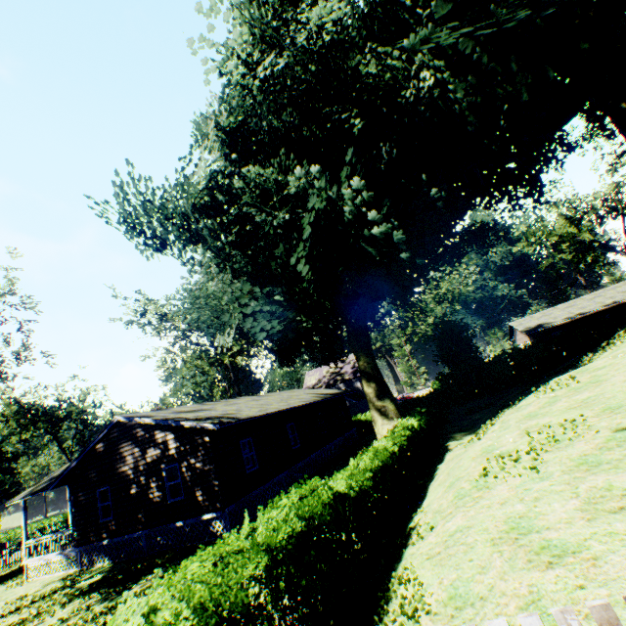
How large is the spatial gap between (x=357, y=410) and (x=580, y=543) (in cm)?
4319

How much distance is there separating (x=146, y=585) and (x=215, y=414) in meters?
7.04

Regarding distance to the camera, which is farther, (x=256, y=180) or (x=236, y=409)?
(x=236, y=409)

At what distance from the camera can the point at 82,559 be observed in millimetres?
16594

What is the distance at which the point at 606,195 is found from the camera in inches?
1810

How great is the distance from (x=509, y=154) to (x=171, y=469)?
2886cm

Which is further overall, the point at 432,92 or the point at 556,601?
the point at 432,92

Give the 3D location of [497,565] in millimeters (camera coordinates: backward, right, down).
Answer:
(-4504, 2653, 3638)

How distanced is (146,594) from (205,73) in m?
18.5

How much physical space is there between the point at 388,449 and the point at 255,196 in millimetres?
11193

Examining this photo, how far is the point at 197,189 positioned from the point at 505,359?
32441 mm

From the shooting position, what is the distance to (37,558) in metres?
17.8

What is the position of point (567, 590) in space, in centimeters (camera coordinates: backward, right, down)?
(-362, 294, 320)

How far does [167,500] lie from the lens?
14.8 meters

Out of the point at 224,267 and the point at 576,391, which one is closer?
the point at 576,391

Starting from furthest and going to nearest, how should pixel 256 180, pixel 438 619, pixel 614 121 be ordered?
pixel 614 121, pixel 256 180, pixel 438 619

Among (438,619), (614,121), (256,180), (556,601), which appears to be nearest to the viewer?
(556,601)

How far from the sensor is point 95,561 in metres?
16.2

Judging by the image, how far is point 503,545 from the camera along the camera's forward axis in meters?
4.79

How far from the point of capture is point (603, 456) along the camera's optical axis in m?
5.60

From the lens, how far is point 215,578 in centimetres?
420

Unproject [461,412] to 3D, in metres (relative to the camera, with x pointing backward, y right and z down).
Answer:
(-25.80, 12.21, 8.18)

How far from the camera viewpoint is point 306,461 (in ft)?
69.5
